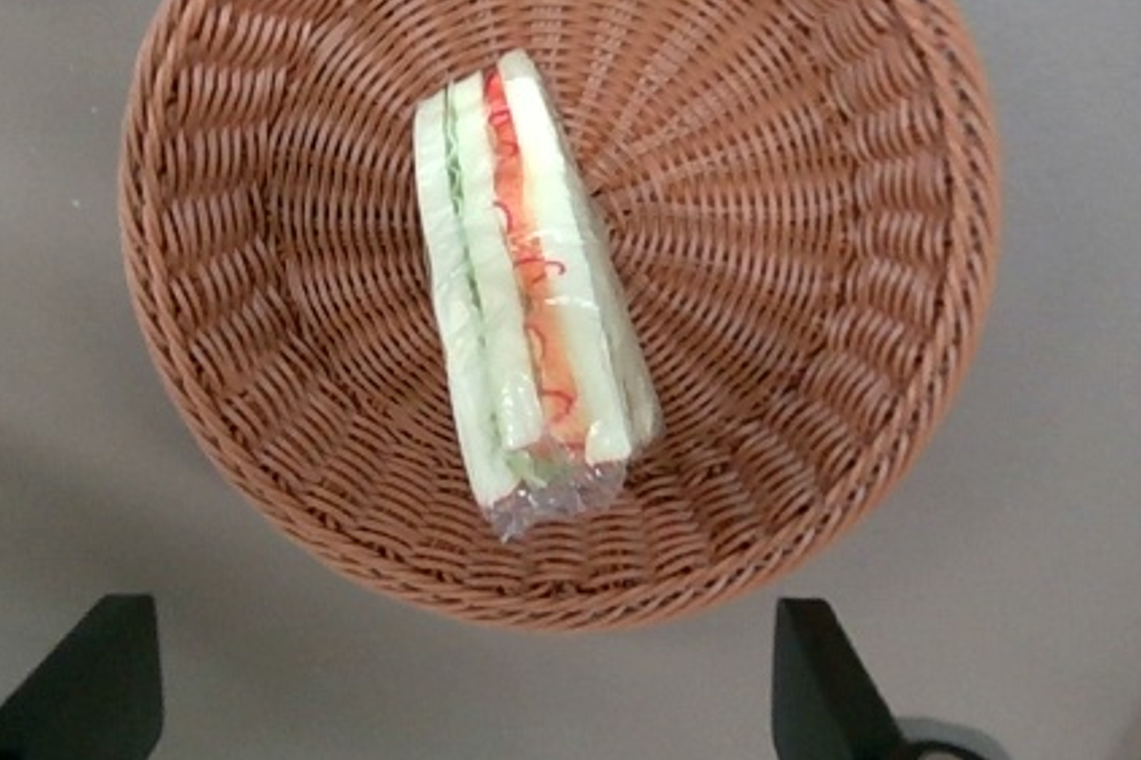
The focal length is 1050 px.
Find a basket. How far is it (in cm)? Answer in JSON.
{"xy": [225, 157], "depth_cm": 37.6}
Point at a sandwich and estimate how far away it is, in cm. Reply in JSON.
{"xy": [524, 305], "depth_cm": 30.8}
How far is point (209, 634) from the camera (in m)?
0.454
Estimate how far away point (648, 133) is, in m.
0.376
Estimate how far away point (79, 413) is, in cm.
43.4
